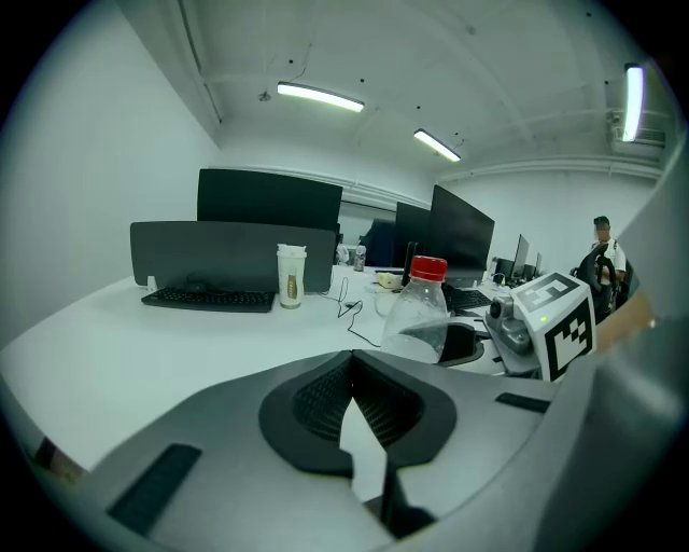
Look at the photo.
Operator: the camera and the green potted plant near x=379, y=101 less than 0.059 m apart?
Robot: No green potted plant in this image
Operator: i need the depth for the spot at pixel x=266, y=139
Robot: 2.39 m
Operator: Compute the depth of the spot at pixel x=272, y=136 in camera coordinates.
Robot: 2.41 m
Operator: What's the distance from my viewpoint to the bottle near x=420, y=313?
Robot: 0.13 m
